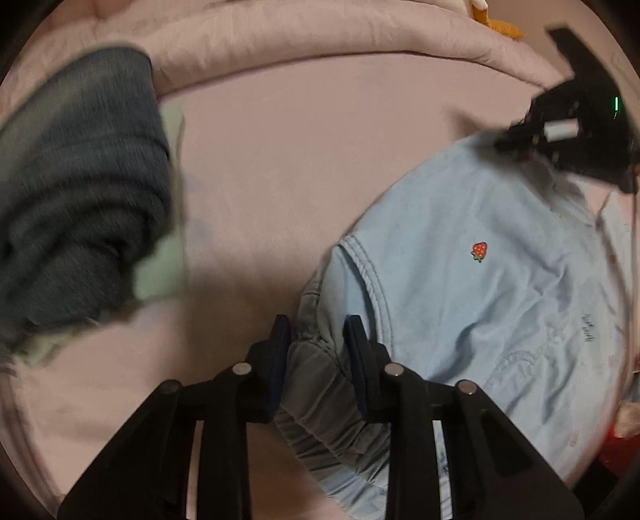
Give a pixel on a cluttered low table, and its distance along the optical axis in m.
no cluttered low table in view
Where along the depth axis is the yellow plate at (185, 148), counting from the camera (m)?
no yellow plate visible
